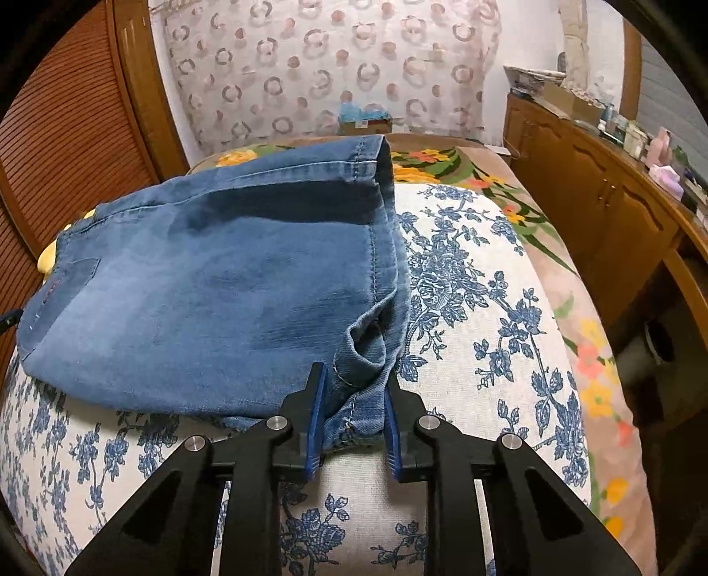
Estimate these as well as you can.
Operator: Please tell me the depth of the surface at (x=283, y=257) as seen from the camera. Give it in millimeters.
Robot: 163
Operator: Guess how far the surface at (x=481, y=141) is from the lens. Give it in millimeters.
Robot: 1510
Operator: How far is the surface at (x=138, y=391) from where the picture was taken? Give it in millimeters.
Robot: 109
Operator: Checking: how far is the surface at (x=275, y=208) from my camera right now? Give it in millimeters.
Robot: 188
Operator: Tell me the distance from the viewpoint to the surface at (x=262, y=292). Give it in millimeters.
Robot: 148
